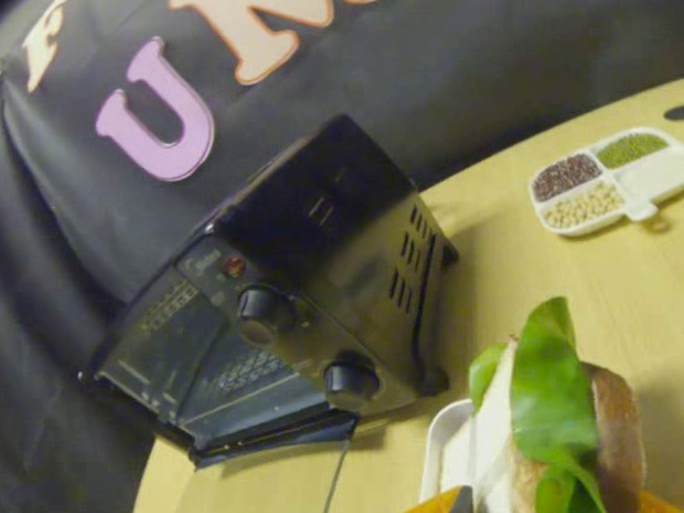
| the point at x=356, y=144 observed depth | 34.1 cm |
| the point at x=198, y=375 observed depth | 47.4 cm |
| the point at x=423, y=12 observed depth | 53.0 cm |
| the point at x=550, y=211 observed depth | 33.3 cm |
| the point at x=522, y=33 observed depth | 50.0 cm |
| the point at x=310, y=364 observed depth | 25.7 cm |
